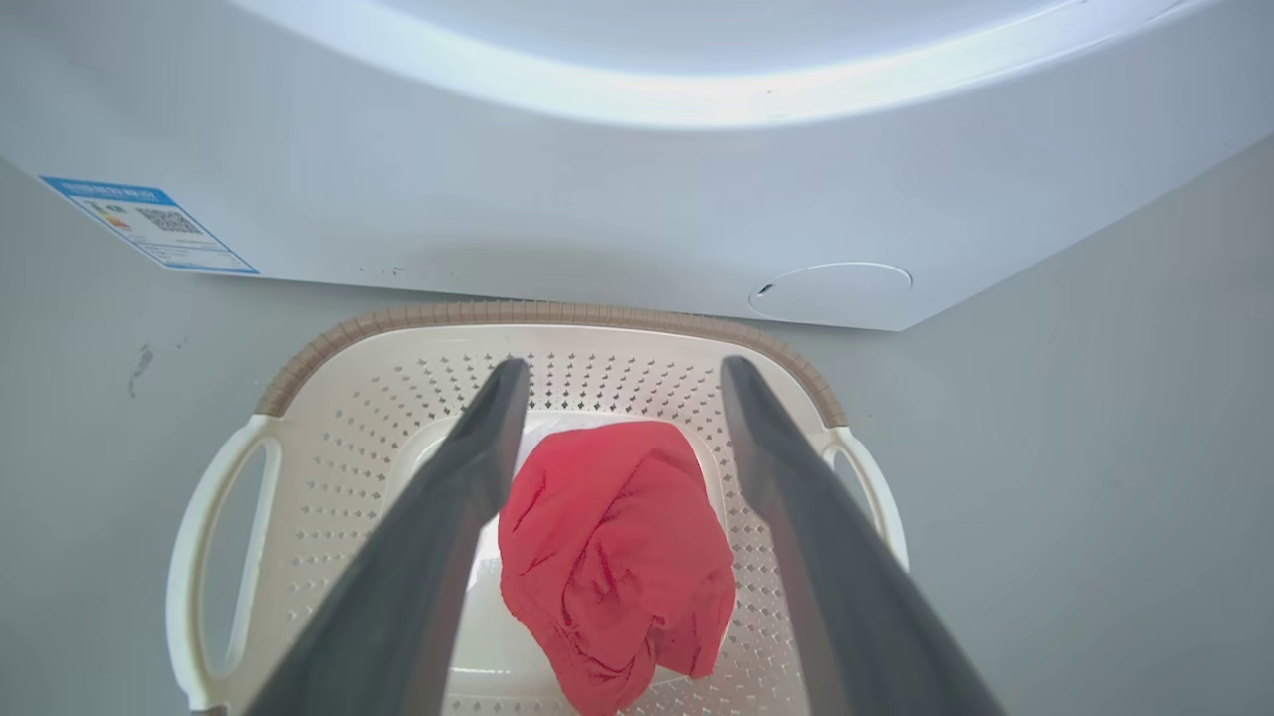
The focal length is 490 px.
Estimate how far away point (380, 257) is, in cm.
33.1
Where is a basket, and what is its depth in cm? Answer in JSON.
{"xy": [364, 399], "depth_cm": 28.9}
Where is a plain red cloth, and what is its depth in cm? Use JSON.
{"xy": [617, 580], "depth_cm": 28.1}
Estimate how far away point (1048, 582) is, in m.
0.417
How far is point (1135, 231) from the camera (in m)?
0.587
